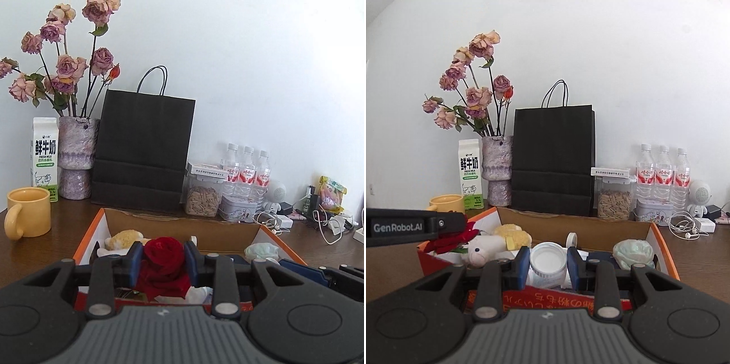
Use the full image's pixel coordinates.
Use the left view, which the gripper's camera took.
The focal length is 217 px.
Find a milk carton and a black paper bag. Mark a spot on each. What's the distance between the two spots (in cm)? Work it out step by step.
Milk carton: at (44, 157), depth ≈ 50.8 cm
Black paper bag: at (144, 150), depth ≈ 58.0 cm
Difference in the image plane ≈ 26.4 cm
Depth difference = 58.0 - 50.8 = 7.2 cm
Total distance = √(difference in the image plane² + depth difference²) = √(26.4² + 7.2²) = 27.4 cm
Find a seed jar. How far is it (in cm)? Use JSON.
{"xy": [203, 197], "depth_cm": 61.6}
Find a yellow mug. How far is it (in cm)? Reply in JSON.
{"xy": [28, 213], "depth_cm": 34.6}
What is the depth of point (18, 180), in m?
0.679
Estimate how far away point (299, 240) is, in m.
0.540
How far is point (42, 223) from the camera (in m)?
0.376
